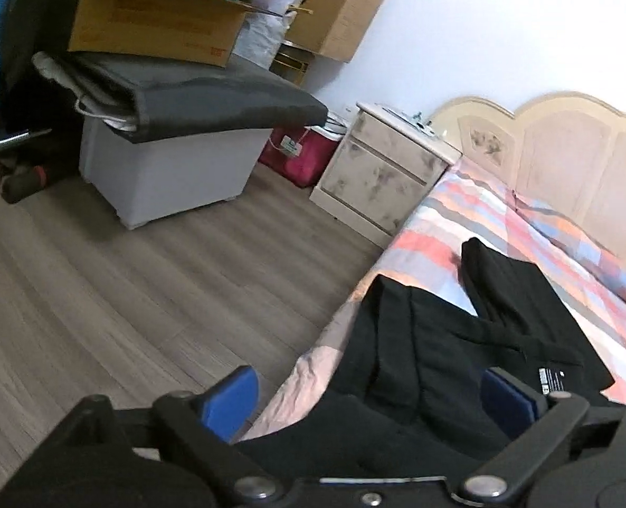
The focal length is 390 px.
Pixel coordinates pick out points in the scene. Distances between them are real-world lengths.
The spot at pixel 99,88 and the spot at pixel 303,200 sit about 0.95 meters from each other.
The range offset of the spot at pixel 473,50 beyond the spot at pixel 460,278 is 0.83 meters.
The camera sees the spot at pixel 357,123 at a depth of 1.36 meters.
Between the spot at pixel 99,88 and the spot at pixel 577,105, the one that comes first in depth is the spot at pixel 99,88.
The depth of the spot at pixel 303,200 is 1.51 meters.
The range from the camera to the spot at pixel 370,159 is 1.39 meters.
